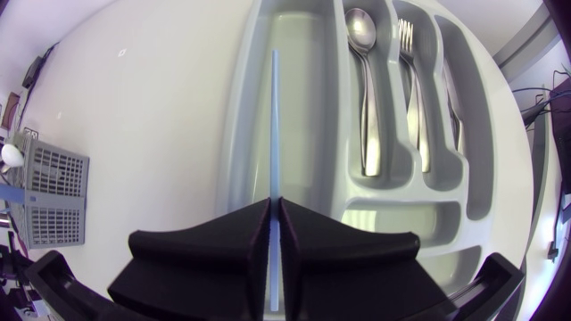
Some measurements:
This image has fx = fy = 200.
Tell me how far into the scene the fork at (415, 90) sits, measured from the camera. 7.3 inches
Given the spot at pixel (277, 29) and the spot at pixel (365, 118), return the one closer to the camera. the spot at pixel (365, 118)
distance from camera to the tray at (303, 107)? 7.8 inches
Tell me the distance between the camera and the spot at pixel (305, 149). 7.4 inches
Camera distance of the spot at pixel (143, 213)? 7.3 inches
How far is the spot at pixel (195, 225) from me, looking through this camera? 7.1 inches
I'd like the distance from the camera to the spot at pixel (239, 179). 6.4 inches
